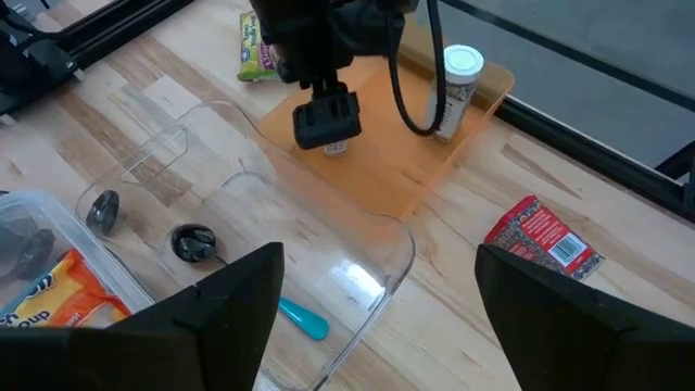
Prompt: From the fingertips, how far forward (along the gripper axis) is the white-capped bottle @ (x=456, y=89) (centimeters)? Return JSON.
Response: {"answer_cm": 28.9}

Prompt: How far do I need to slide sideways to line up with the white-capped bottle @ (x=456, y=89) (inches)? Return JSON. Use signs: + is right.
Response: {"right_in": 4.0}

